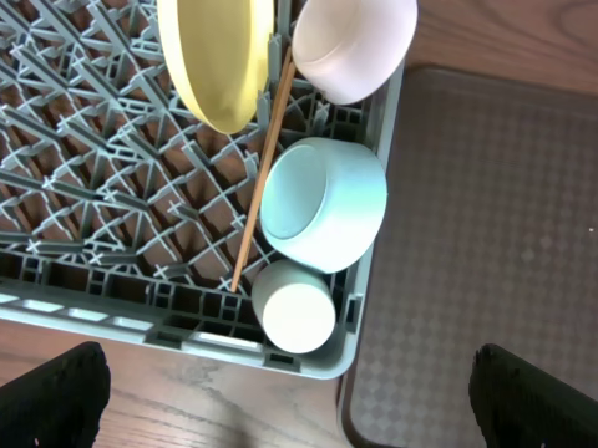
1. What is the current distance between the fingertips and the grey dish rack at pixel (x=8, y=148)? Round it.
44 centimeters
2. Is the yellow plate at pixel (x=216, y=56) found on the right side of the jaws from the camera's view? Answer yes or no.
no
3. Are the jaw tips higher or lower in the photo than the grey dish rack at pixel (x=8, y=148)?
lower
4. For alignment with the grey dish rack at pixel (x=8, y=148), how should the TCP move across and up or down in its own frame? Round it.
left 29 centimeters and down 4 centimeters
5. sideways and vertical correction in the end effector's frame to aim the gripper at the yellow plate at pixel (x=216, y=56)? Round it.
left 6 centimeters and up 5 centimeters
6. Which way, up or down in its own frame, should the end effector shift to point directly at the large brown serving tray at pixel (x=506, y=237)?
down
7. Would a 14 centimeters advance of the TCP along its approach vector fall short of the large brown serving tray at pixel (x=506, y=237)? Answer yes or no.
yes
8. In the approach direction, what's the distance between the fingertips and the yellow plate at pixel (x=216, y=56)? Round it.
31 centimeters
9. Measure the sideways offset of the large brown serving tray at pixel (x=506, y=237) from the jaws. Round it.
right 24 centimeters
